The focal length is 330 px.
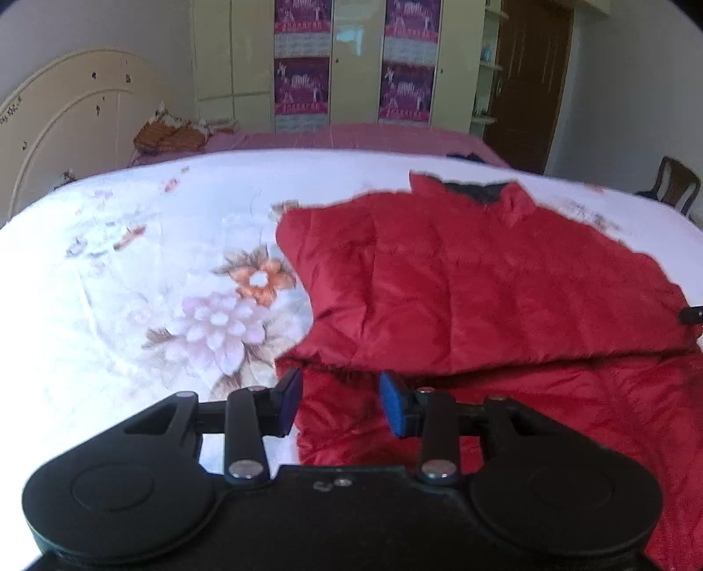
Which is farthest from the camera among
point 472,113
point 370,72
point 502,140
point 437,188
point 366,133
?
point 502,140

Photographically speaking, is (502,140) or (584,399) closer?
(584,399)

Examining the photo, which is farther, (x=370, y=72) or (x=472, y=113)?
(x=472, y=113)

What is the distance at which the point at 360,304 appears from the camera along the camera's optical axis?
18.3 centimetres

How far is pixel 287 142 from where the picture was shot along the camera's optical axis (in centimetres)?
152.4

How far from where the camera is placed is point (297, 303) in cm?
24.1

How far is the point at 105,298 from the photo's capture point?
0.757 feet

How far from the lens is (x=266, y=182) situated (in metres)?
0.41

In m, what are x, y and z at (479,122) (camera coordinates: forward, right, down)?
(2.280, 1.108, -1.466)

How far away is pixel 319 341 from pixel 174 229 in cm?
24.6

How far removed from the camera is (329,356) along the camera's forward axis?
166mm

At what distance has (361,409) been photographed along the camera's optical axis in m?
0.16

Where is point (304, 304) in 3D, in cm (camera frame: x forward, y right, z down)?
(24.1, -3.1, 0.5)

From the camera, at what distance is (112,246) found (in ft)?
0.95

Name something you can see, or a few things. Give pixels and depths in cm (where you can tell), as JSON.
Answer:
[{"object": "red quilted puffer jacket", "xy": [474, 280]}, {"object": "pink sheet", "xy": [360, 135], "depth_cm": 152.6}, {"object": "wardrobe", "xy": [351, 62], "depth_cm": 180.8}, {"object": "floral bedspread", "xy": [131, 272], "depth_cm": 25.9}, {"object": "headboard", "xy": [66, 115]}]

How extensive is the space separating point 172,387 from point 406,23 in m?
2.45

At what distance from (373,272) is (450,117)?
244.0 cm

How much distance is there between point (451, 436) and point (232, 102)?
2.48 meters
